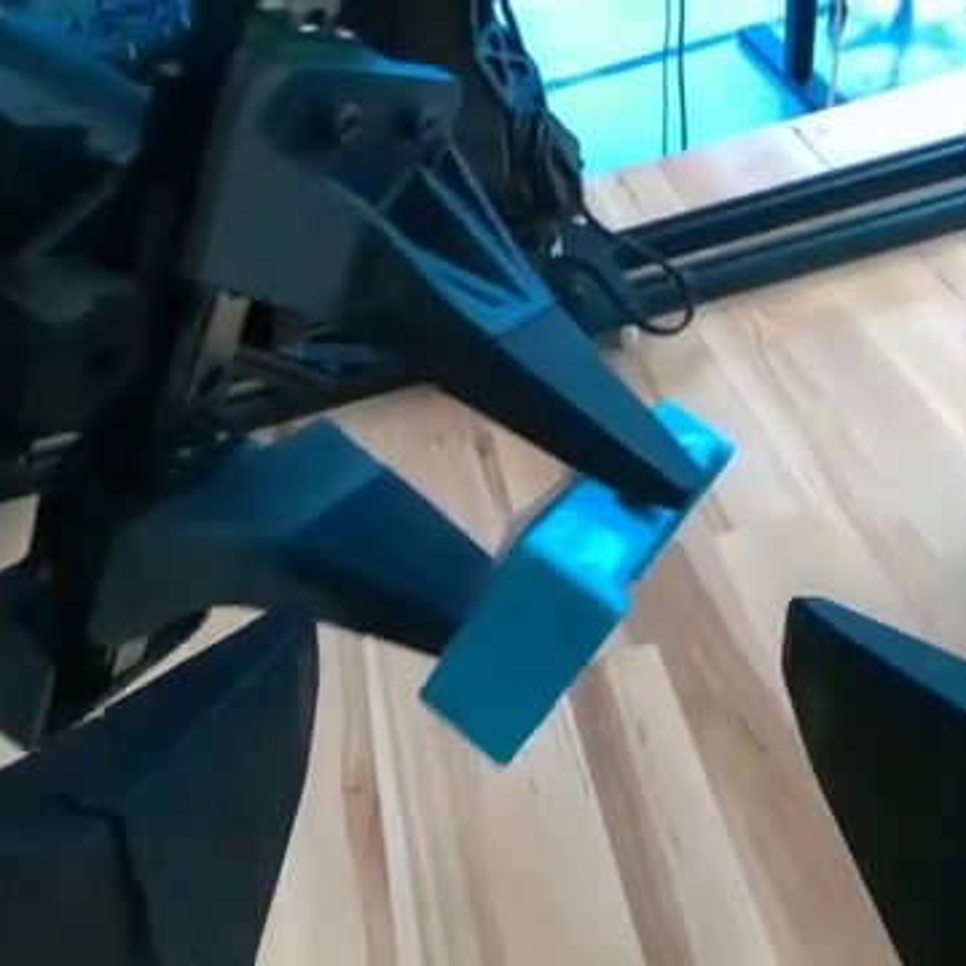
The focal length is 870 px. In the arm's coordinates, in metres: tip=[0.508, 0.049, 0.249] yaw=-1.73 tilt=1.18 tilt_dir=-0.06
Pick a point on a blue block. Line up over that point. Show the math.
Blue block: at (570, 580)
Where the gripper would land: (573, 636)
Offset right in the picture ~ 0.001 m
Offset up in the picture ~ 0.004 m
Picture right, in the arm's axes = (cos(yaw), sin(yaw)) = (cos(-1.73), sin(-1.73)) = (-0.159, -0.987)
Picture up, in the arm's axes = (-sin(yaw), cos(yaw)) = (0.987, -0.159)
Move = offset right * picture right + offset up * picture up = 0.001 * (-0.159, -0.987) + 0.004 * (0.987, -0.159) = (0.004, -0.002) m
Target = tip + move = (0.508, 0.049) + (0.004, -0.002) = (0.512, 0.047) m
Length of the move = sqrt(0.004**2 + (-0.002)**2) = 0.004 m
Lined up already (within 0.02 m)? 0.004 < 0.02, so yes
